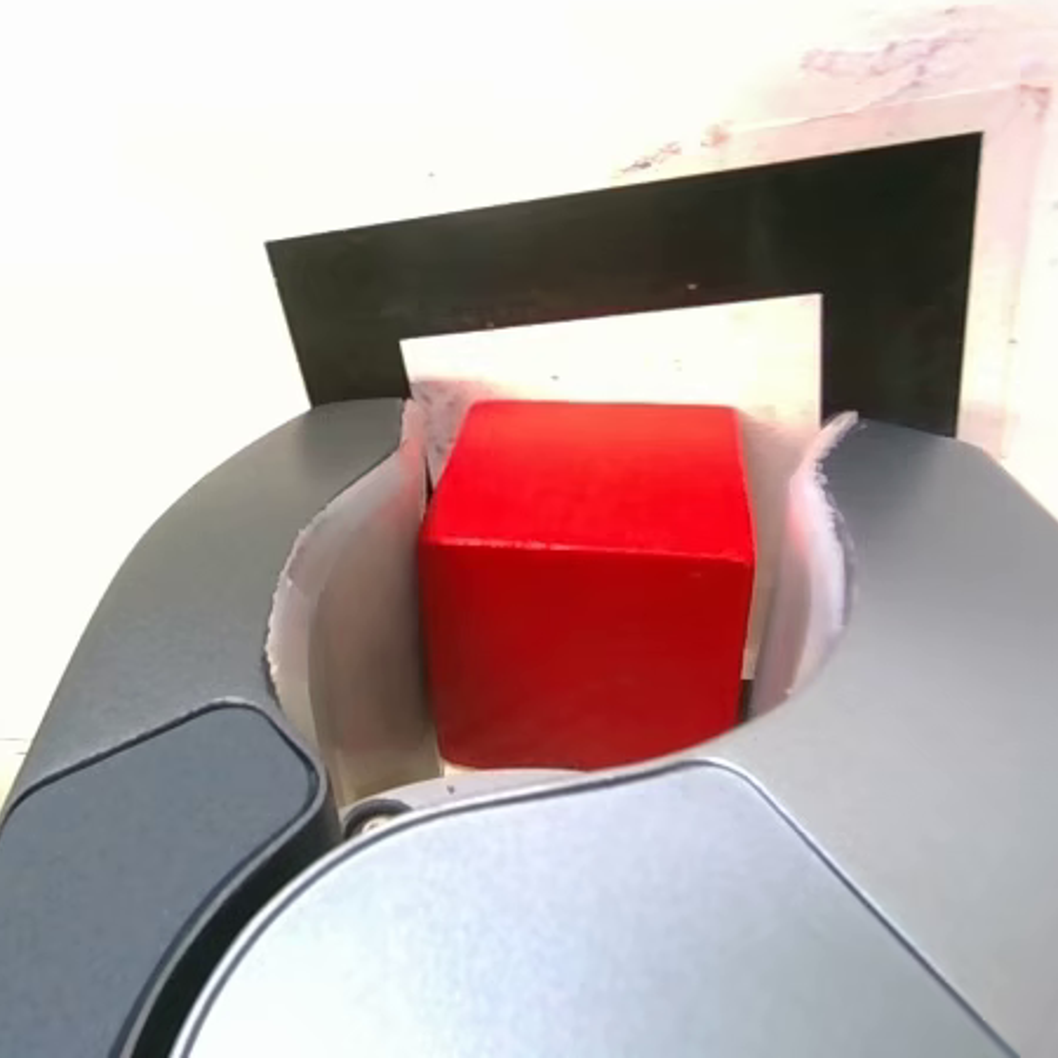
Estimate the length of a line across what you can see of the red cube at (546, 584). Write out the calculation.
Real span ~ 3.9 cm
Opposite edges: (418, 582), (750, 589)
Span in pixels = sqrt((750 - 418)**2 + (589 - 582)**2) = 332 px
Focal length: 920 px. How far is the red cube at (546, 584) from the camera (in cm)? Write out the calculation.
Distance from the camera = focal length * real span / span in pixels = 920 * 3.9 / 332 = 10.8 cm
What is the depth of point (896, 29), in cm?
10.8
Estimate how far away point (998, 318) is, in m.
0.122
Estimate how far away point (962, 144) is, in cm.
11.2
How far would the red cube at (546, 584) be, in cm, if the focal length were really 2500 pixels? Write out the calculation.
Distance from the camera = focal length * real span / span in pixels = 2500 * 3.9 / 332 = 29.4 cm
